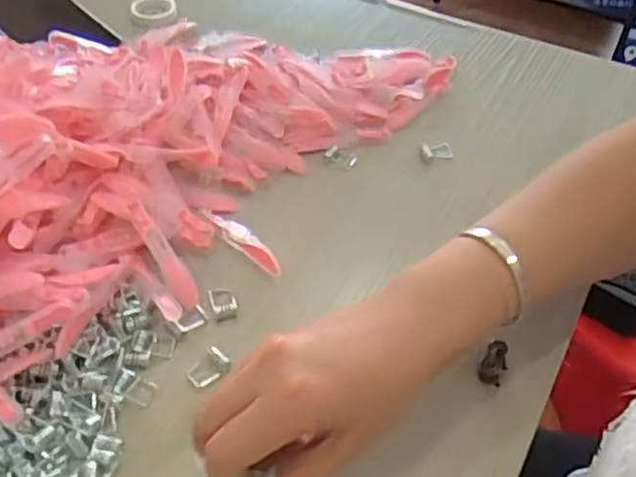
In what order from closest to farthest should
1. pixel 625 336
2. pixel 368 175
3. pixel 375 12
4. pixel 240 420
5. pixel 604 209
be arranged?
pixel 240 420
pixel 604 209
pixel 368 175
pixel 375 12
pixel 625 336

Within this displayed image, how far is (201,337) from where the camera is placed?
0.403 meters

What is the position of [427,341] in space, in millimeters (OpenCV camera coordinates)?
(51, 48, 319)

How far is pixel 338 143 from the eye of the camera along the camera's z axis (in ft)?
1.667

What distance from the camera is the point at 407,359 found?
0.312 metres

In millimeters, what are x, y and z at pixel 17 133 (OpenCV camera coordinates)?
(-171, -60, 401)

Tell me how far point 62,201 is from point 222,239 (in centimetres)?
9.8

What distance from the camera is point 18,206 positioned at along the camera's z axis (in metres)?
0.396

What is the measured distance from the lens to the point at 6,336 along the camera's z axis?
13.97 inches

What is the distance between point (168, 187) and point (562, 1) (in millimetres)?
1695

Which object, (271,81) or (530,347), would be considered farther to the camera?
(271,81)

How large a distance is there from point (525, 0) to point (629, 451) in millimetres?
1835

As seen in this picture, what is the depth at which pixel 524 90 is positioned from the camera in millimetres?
555

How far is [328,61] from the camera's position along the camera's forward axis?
566 mm

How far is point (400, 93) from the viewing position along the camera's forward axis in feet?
1.738

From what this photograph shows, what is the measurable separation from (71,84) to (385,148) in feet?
0.725

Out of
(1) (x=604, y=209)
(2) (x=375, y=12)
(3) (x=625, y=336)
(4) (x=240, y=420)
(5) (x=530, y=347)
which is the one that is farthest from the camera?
(3) (x=625, y=336)

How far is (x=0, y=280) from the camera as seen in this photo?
36.0 cm

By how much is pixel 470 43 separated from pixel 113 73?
305 millimetres

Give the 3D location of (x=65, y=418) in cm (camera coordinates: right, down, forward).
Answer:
(-12.9, 9.2, 35.7)

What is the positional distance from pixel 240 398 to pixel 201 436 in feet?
0.090

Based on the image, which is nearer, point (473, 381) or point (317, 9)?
point (473, 381)

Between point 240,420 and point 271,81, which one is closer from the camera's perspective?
point 240,420
